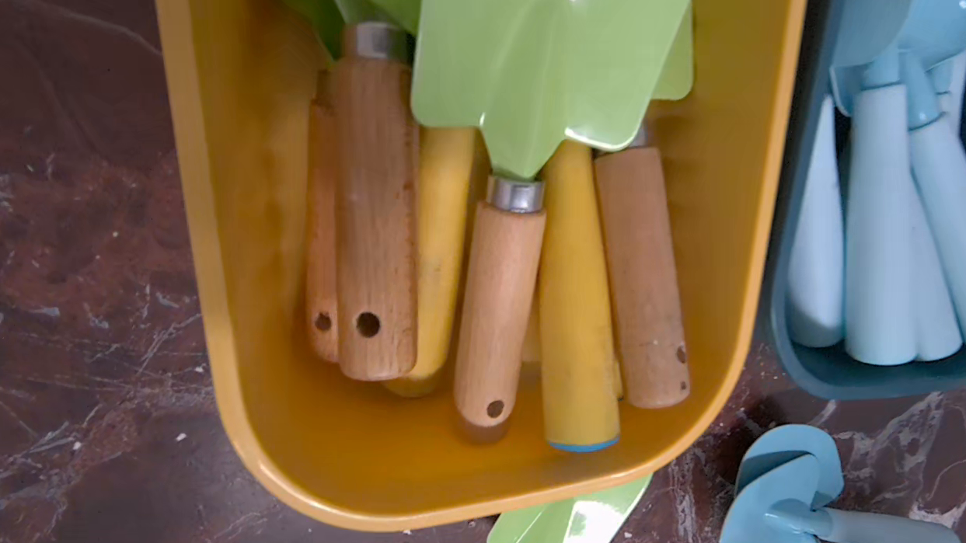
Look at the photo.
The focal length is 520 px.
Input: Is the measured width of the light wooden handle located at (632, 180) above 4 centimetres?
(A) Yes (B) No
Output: B
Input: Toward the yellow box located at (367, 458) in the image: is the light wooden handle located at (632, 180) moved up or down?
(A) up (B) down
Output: B
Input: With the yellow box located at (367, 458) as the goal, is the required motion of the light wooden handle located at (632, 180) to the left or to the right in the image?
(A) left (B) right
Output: A
